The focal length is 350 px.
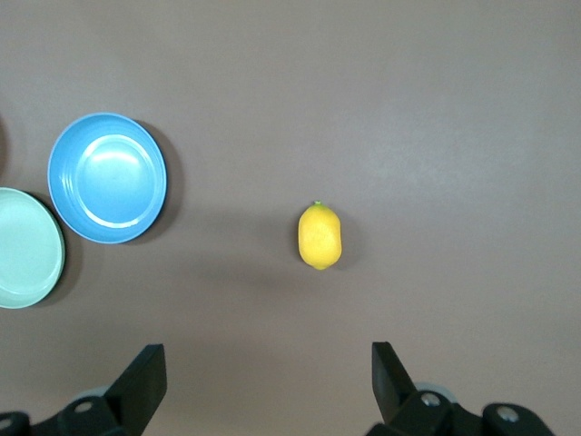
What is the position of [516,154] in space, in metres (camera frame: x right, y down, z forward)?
(0.296, -0.086, 0.462)

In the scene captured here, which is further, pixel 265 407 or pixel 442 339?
pixel 265 407

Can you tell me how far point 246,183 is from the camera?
0.522 m

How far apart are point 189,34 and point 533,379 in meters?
0.693

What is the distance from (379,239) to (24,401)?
67.4 cm

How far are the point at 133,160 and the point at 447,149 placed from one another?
45.7 cm

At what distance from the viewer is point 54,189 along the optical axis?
0.544 metres

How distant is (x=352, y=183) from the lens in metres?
0.498

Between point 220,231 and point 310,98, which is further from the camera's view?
point 220,231

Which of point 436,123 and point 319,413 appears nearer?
point 436,123

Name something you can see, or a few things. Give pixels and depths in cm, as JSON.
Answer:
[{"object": "lemon", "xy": [320, 236], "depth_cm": 45.0}, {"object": "blue plate", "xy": [107, 177], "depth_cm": 54.5}]

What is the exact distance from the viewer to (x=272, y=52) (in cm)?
50.0

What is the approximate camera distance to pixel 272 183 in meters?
0.515

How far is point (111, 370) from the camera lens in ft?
1.912

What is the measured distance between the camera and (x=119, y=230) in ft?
1.782

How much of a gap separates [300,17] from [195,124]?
0.214 metres

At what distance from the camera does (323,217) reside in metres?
0.456

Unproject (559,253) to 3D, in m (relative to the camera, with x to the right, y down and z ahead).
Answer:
(0.355, 0.046, 0.463)
